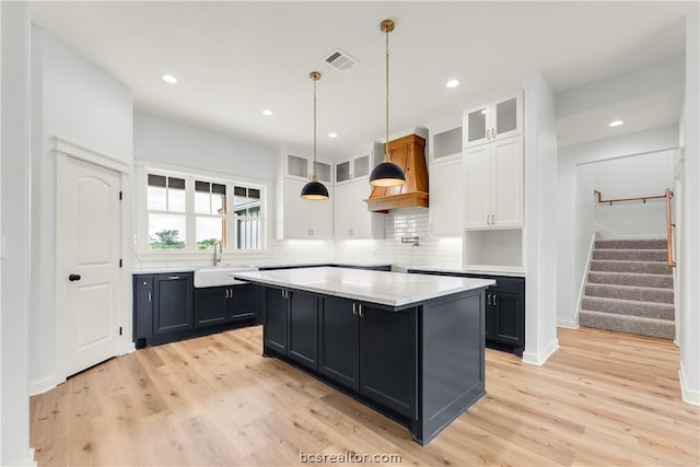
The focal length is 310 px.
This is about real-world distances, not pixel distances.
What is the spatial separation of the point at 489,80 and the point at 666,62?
1.60m

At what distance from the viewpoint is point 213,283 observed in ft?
14.1

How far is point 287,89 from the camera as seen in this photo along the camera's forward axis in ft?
11.9

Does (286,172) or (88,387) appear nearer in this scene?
(88,387)

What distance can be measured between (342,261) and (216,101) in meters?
3.80

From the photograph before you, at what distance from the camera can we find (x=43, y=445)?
1.93 metres

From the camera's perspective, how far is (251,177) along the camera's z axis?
5.45 meters

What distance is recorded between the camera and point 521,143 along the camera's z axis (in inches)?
137

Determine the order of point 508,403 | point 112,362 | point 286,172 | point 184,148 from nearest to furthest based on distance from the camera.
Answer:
point 508,403, point 112,362, point 184,148, point 286,172

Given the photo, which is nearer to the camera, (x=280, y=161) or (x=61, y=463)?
(x=61, y=463)

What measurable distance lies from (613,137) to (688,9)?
7.71 feet

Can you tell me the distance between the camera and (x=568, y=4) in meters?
2.34

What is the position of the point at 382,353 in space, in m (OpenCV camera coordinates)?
(0.23, 0.85, 2.19)

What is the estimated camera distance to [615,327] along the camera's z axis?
14.5ft

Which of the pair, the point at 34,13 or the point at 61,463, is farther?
the point at 34,13

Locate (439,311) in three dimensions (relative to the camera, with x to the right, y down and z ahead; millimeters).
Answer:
(611, 532, 2123)

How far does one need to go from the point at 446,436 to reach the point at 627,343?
3.38 m

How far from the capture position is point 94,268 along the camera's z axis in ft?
10.5

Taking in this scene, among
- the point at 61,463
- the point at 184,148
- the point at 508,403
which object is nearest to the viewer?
the point at 61,463

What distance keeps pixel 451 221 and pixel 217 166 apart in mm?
3791

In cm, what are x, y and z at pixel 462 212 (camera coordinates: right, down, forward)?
(154, -29, 427)

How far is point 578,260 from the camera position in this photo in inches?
191

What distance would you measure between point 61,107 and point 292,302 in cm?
280
